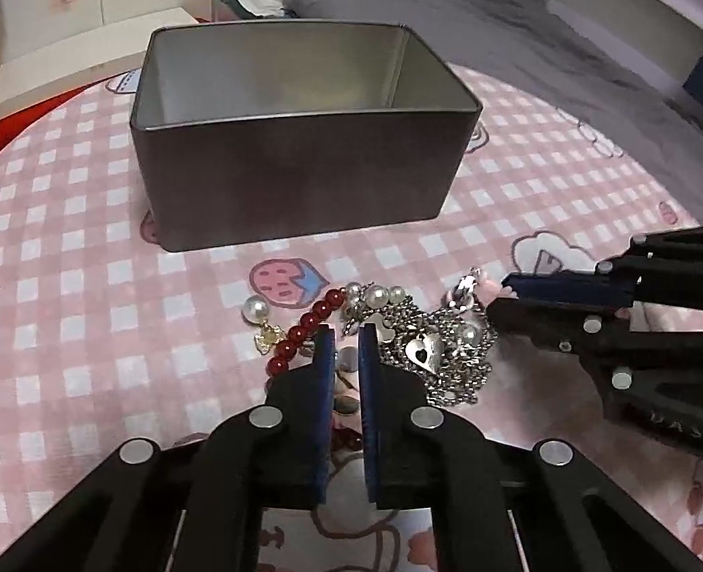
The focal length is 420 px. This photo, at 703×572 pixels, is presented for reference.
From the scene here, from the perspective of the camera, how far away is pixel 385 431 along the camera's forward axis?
0.255 feet

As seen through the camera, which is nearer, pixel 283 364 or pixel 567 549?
pixel 567 549

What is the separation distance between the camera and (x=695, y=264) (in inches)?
5.15

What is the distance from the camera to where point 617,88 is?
2.800ft

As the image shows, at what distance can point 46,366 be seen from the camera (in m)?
0.13

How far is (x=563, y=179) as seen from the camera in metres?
0.26

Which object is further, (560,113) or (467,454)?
(560,113)

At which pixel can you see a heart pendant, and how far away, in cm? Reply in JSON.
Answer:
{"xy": [421, 351], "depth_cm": 15.8}

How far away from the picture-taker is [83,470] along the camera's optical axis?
116 mm

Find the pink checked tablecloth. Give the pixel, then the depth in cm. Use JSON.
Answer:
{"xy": [40, 356], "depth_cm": 13.4}

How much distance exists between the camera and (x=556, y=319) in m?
0.15

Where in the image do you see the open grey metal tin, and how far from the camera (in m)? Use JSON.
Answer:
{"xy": [303, 174], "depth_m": 0.160}

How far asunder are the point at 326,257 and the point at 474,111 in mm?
91

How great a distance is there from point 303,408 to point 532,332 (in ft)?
0.35

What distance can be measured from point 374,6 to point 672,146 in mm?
820

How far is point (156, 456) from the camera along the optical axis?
0.07m

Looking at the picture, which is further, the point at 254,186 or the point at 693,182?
the point at 693,182

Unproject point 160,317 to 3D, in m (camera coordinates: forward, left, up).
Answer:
(0.156, 0.077, -0.014)

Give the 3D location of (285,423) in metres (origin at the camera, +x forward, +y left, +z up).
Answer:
(0.079, 0.013, -0.027)

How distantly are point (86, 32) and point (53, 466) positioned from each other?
4.320 ft
